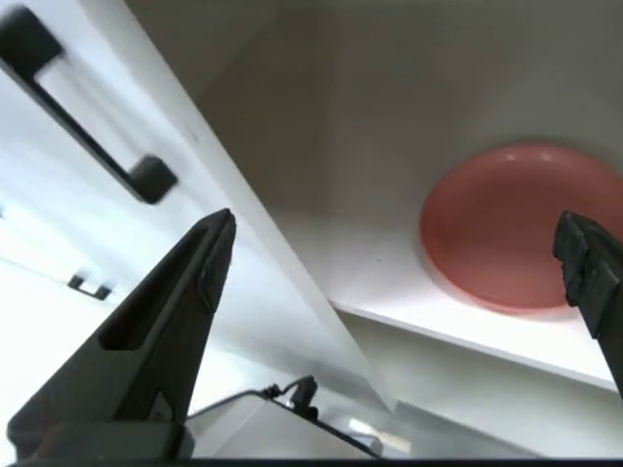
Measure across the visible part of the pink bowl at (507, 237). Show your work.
Real size ≈ 15.0 cm
Edge pixels: (448, 280), (606, 166)
Apparent size = √((606 - 448)² + (280 - 166)²) = 195 px
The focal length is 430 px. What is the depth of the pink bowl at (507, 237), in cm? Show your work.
Depth = focal length × real size / apparent size = 430 × 15.0 / 195 = 33.1 cm
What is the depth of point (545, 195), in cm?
33.7
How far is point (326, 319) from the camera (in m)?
0.360
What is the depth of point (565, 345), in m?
0.289
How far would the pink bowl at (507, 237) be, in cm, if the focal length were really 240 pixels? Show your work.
Depth = focal length × real size / apparent size = 240 × 15.0 / 195 = 18.5 cm
